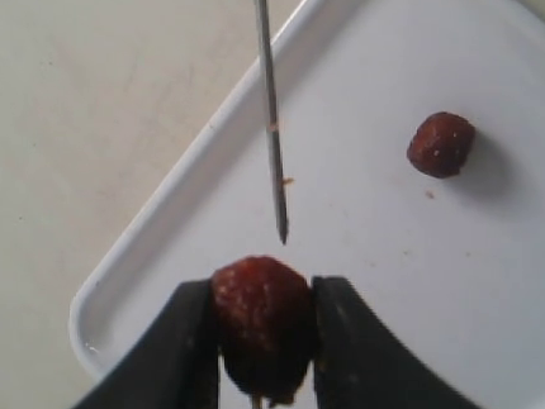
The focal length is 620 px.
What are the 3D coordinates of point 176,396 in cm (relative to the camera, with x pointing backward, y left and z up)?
(-8.0, 1.2, -2.4)

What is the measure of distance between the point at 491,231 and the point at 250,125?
0.356 ft

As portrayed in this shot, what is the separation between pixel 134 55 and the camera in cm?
29.1

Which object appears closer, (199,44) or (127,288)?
(199,44)

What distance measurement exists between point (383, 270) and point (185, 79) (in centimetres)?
12.3

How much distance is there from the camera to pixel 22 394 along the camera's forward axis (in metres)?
0.359

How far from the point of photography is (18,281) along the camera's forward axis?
0.344 metres

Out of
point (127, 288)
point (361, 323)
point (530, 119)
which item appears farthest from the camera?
point (127, 288)

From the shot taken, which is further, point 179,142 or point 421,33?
point 179,142

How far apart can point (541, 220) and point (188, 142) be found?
0.154 m

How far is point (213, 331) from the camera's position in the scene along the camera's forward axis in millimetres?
114

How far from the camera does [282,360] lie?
109mm

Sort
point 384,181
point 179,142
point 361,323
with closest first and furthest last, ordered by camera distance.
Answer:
point 361,323 < point 384,181 < point 179,142

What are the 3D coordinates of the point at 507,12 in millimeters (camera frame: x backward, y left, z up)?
(-228, -86, 71)

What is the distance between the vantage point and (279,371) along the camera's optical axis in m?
0.109

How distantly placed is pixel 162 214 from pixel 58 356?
0.111m

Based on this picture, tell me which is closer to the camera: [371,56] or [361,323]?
[361,323]

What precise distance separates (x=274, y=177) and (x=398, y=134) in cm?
5.8

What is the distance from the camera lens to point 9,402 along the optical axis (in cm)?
36.3

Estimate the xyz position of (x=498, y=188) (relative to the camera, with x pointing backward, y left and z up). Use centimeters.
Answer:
(-24.6, -8.8, 0.7)

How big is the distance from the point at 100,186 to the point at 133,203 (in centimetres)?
2.0

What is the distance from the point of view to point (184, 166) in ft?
0.932

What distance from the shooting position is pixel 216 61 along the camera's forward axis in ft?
0.911
